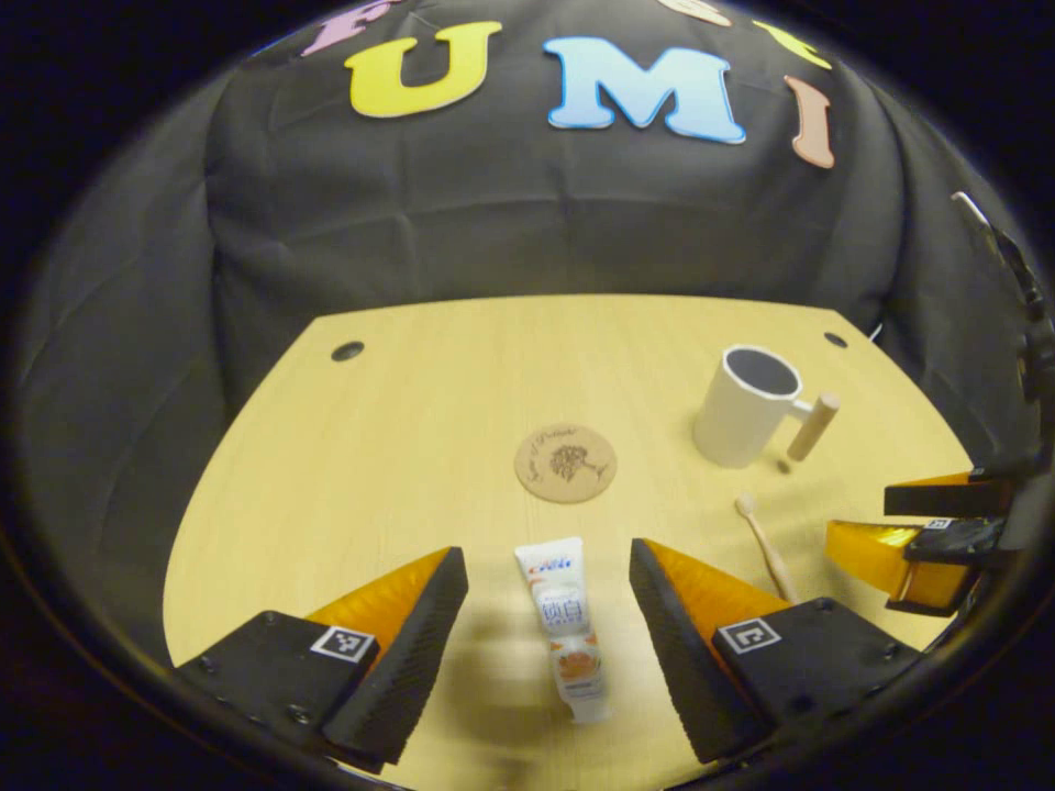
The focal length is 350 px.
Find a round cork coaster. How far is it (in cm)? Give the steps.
Position in the image: (564, 463)
Edge pixels: (514, 463), (615, 463)
Apparent size = 615 - 514 = 101 px
True size ~ 9.7 cm
Distance from the camera = focal length * true size / apparent size = 350 * 9.7 / 101 = 33.6 cm
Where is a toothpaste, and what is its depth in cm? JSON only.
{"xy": [548, 561], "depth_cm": 24.0}
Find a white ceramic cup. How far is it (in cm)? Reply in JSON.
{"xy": [758, 397], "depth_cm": 25.7}
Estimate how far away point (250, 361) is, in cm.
82.4
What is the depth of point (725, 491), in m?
0.30
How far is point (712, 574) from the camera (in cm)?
10.3
